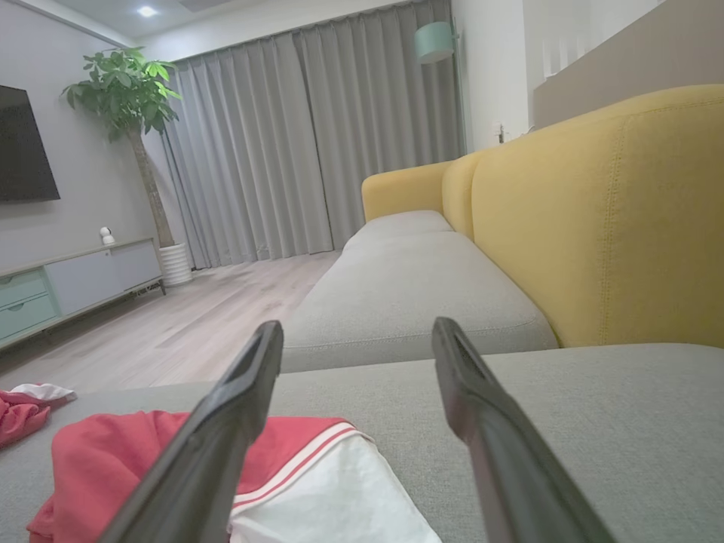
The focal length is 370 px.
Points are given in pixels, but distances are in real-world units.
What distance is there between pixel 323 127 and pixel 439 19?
1.391 meters

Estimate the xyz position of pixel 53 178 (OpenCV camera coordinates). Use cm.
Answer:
(-214.2, -65.1, 253.3)

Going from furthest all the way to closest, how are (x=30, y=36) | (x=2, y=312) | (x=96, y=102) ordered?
(x=96, y=102)
(x=30, y=36)
(x=2, y=312)

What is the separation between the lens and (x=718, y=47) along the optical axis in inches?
26.36

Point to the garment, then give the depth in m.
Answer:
(116, 452), 0.230 m

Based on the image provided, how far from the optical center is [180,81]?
379.4 centimetres

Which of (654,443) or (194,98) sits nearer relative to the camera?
(654,443)

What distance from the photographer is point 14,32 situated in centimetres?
242.5

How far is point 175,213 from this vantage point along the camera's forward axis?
3.985 meters

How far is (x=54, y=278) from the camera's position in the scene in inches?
83.01

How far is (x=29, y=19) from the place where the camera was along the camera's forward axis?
2.548 meters

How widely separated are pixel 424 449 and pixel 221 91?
4233 millimetres

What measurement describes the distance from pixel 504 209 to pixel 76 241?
10.001ft

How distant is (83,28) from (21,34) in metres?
0.649

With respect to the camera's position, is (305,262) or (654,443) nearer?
(654,443)

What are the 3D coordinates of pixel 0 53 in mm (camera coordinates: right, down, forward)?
(-2315, -1408, 2306)

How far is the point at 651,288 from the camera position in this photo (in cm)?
54.3

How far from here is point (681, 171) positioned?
50.4cm
